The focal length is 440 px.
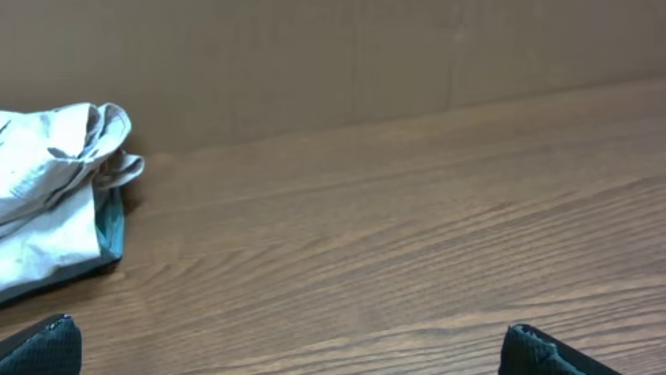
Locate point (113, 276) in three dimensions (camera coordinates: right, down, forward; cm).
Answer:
(-19.3, 7.8, 37.4)

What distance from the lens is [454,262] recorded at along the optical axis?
378 millimetres

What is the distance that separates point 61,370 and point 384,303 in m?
0.28

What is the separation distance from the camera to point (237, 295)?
350 millimetres

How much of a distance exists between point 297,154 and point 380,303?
0.900 ft

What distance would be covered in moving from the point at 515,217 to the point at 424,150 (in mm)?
162

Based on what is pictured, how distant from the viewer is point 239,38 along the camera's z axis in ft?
1.76

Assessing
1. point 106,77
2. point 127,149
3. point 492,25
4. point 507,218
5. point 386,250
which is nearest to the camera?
point 386,250

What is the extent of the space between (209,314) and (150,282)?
7.0cm

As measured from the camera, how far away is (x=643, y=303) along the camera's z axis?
33.3cm

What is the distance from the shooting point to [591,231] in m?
0.41

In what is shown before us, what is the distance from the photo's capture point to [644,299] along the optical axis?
1.104 feet

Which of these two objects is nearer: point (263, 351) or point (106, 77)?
point (263, 351)

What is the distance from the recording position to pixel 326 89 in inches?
23.81

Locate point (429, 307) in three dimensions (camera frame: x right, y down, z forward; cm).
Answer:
(7.1, 8.9, 33.4)

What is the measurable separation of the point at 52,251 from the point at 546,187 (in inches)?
18.13

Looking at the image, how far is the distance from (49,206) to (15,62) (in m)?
0.26

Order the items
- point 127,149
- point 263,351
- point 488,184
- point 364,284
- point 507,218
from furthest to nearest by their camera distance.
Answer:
point 127,149, point 488,184, point 507,218, point 364,284, point 263,351

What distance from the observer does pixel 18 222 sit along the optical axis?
1.047 feet

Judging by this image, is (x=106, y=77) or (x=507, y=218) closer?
(x=507, y=218)

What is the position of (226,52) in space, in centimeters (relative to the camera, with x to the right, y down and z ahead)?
(-13.3, -16.8, 54.1)

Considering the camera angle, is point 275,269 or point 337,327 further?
point 275,269

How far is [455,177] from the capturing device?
0.50 m
